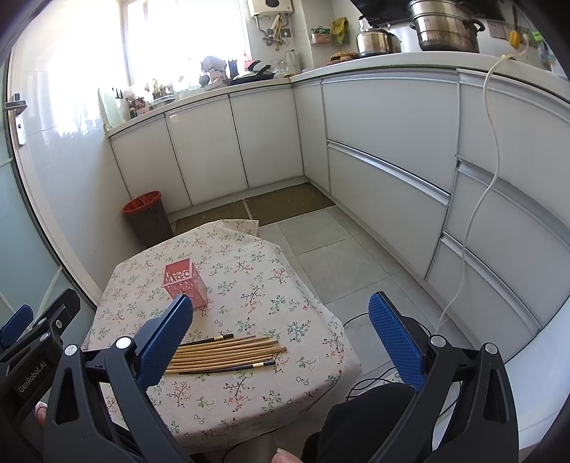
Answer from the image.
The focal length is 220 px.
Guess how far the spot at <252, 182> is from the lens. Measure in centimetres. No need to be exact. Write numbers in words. One hundred forty-five centimetres.
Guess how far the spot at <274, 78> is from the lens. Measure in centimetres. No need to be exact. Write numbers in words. One hundred twenty-eight centimetres.
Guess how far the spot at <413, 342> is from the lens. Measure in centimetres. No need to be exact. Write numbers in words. Seven centimetres.
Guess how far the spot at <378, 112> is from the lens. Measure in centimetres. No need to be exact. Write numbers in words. Sixty centimetres.
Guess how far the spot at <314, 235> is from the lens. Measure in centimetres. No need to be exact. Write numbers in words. One hundred nine centimetres.
